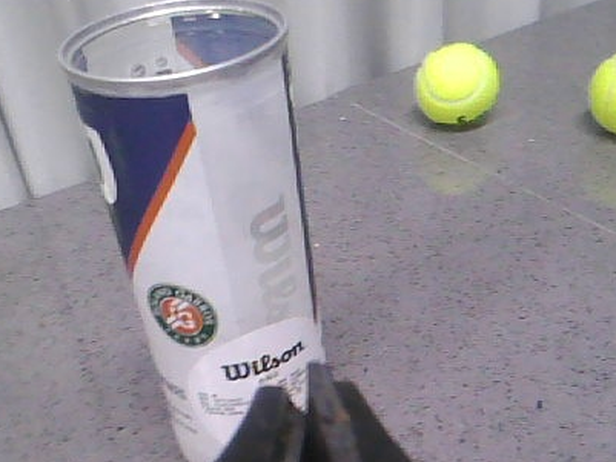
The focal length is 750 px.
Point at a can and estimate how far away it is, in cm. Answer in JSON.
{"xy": [180, 82], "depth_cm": 22.2}
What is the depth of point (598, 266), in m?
0.460
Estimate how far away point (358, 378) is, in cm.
40.2
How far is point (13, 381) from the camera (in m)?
0.428
